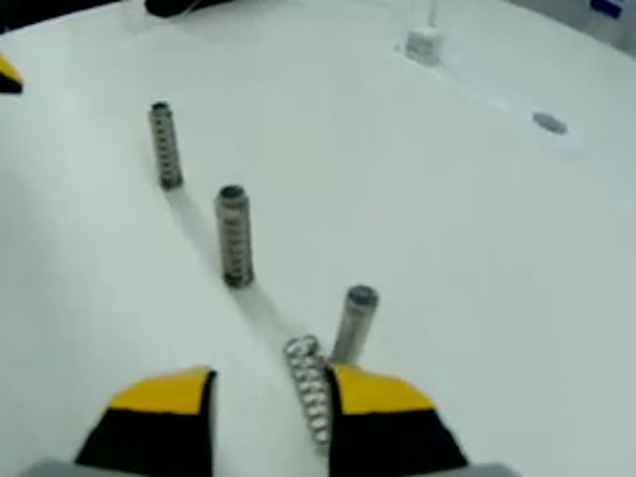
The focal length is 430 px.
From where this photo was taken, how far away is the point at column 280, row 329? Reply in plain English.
Looks like 19.7 cm.
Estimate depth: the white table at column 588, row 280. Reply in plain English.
Roughly 22.6 cm.
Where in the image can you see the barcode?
I don't see any barcode in this image.
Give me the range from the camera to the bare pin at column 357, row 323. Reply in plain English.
I'd estimate 14.5 cm.
